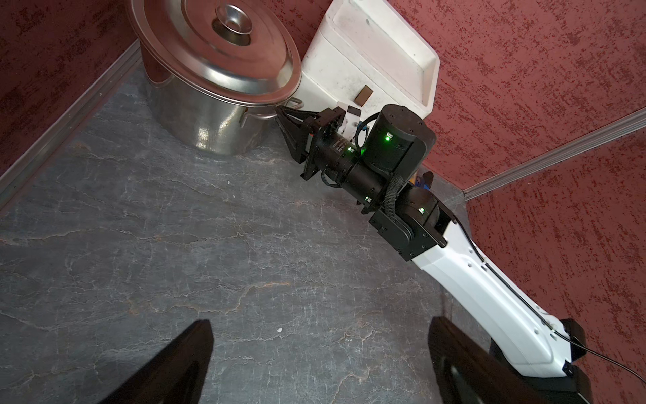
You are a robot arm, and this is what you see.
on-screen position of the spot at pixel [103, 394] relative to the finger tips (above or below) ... Below.
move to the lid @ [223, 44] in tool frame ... Left 15 cm, up 13 cm, forward 34 cm.
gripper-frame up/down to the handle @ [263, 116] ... Up 3 cm.
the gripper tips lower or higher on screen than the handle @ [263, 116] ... Lower.
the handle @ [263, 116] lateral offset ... Left 10 cm.
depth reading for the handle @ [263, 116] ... 39 cm.
